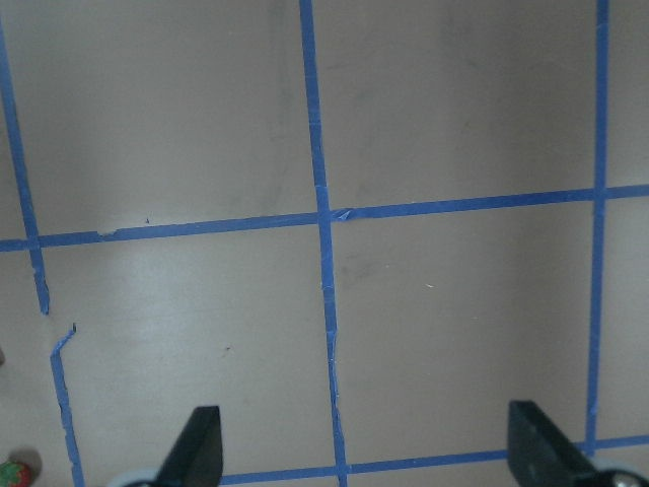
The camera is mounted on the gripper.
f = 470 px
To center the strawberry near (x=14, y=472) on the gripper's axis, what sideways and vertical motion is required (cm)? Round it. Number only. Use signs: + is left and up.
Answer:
(+29, -17)
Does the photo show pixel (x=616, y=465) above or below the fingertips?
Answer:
below
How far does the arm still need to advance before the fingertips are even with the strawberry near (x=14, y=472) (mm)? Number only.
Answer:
230
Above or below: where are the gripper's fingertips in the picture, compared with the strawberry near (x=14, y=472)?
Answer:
above
